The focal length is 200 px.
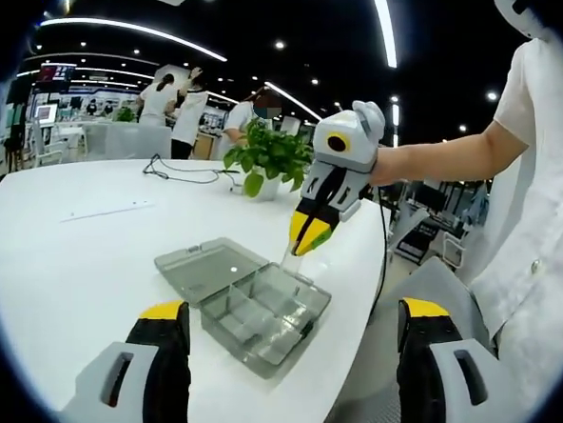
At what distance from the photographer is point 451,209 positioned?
3558 mm

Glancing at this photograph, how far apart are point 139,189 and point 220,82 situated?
19.188ft

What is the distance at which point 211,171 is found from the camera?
101.7 centimetres

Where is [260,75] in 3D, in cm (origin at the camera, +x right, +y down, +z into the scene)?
(-58.3, -342.1, 421.9)

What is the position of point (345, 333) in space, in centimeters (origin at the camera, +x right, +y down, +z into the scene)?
(9.9, 19.3, 26.2)

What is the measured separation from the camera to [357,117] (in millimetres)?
205

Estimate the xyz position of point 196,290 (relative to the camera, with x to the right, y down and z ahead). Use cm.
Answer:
(-11.5, 10.4, 23.8)

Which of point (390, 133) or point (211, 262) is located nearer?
point (211, 262)

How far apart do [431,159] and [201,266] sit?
409 mm

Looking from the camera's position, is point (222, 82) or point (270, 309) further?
point (222, 82)

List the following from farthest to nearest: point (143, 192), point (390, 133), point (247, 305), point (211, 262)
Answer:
point (390, 133) > point (143, 192) > point (211, 262) > point (247, 305)

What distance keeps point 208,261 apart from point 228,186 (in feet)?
1.897

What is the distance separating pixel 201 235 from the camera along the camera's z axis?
42.1 centimetres

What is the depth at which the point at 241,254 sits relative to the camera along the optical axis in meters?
0.357

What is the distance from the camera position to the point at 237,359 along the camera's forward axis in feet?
0.604

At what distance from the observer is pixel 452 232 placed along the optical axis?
6.799ft

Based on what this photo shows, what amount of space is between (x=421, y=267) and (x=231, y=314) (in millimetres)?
342

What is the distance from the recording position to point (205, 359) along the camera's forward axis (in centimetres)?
17.0

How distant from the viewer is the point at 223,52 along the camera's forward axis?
330.2 centimetres

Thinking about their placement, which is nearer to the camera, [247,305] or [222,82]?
[247,305]

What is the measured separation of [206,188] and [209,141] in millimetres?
4212

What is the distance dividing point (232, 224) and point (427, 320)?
0.497m

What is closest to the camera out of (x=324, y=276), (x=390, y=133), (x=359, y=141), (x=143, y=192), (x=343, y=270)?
(x=359, y=141)
